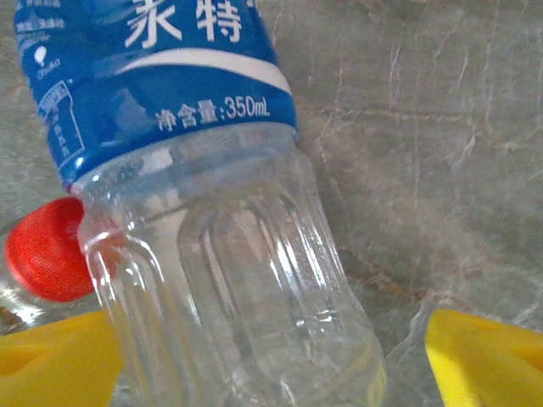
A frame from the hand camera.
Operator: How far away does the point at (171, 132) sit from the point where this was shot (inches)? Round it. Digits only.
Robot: 3
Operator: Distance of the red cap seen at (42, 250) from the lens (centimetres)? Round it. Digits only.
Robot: 9
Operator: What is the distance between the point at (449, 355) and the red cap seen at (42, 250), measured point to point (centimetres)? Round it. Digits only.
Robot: 11
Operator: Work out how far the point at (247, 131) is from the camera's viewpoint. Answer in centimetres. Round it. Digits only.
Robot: 8
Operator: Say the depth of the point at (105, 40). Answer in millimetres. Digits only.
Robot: 69
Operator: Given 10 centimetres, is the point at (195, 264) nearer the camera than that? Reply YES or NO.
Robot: YES
